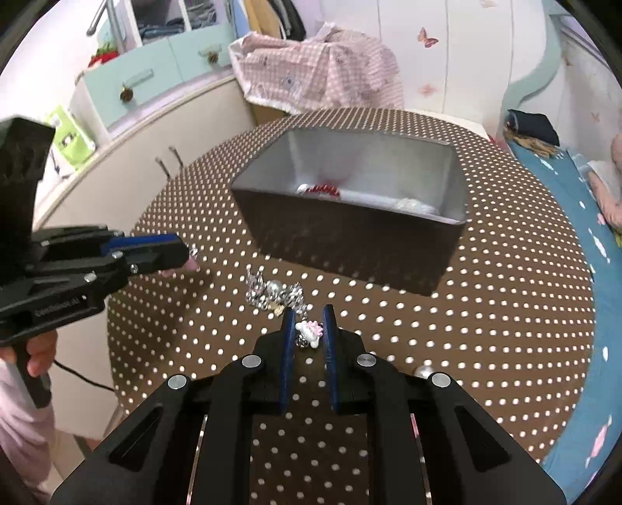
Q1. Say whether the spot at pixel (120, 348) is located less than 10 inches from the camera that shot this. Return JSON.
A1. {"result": true}

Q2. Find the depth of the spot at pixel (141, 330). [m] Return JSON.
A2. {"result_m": 0.167}

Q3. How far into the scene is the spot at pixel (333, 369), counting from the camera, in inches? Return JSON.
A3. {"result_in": 3.1}

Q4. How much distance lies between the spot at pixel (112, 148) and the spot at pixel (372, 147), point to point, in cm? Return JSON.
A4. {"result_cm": 77.1}

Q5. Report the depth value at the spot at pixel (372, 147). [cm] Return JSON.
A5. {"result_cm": 17.7}

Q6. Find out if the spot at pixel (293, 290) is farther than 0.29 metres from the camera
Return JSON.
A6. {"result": false}

